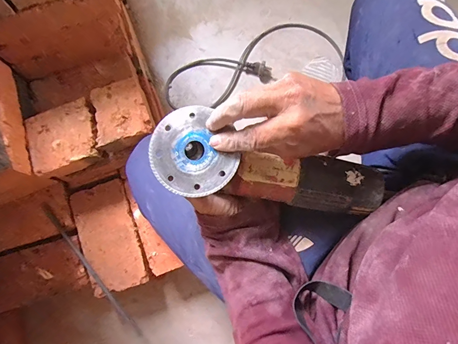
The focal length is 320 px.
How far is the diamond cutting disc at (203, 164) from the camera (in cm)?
31.2
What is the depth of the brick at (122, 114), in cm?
53.6
